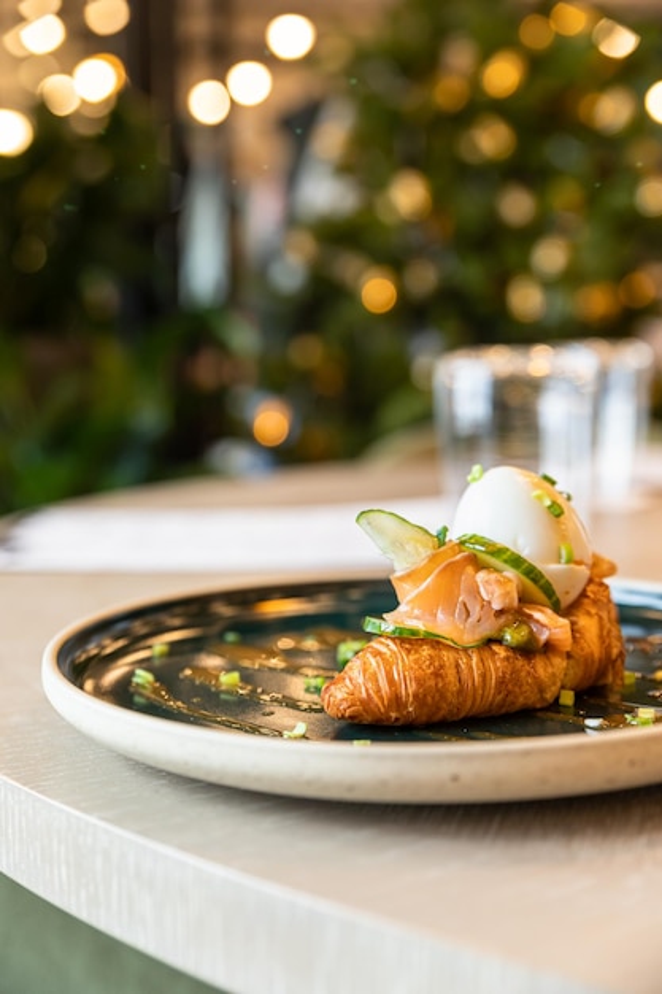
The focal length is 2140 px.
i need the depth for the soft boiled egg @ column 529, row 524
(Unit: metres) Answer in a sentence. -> The z-distance from the camera to the soft boiled egg @ column 529, row 524 is 0.963 metres.
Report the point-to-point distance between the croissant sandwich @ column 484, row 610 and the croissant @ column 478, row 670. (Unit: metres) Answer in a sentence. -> A string stretched from the croissant sandwich @ column 484, row 610 to the croissant @ column 478, row 670 would measure 0.029 metres.
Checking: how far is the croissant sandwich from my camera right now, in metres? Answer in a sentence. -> Looking through the camera, the croissant sandwich is about 0.879 metres away.
